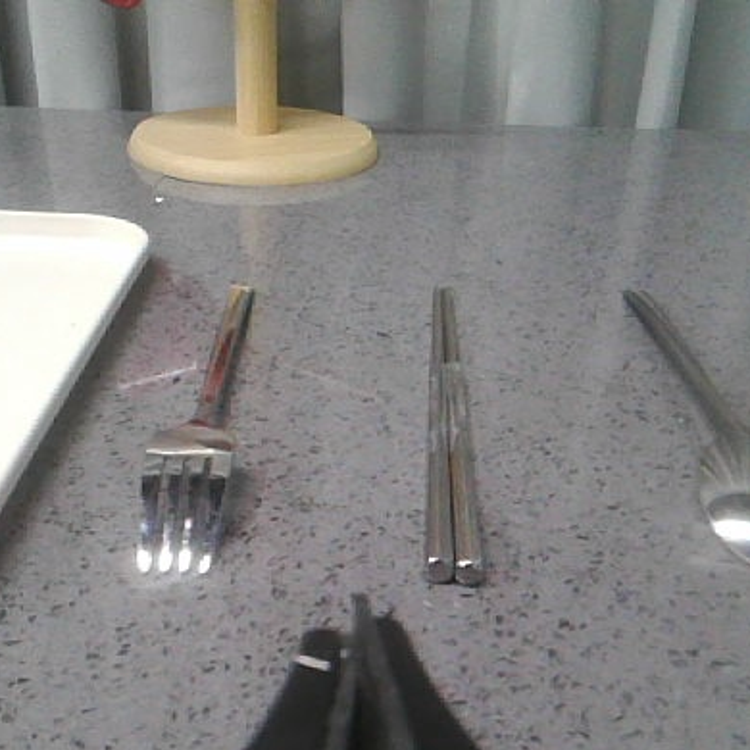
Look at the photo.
Estimate how far the long-handled spoon near <737, 450> sits to the left or right of the gripper tips. (in cm) Answer in JSON. Count left as positive. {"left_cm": -11.7}
What's the forward offset of the long-handled spoon near <737, 450> from the fingertips along the tool axis? (in cm) Answer in JSON. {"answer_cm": 17.5}
Relative to the gripper, how far over to the left or right is the four-tined fork near <197, 450>? (in cm) Answer in JSON. Count left as positive. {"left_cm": 4.2}
If the gripper moves 10 cm in the direction it points, is it still short of the four-tined fork near <197, 450>, or not? Answer in JSON. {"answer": true}
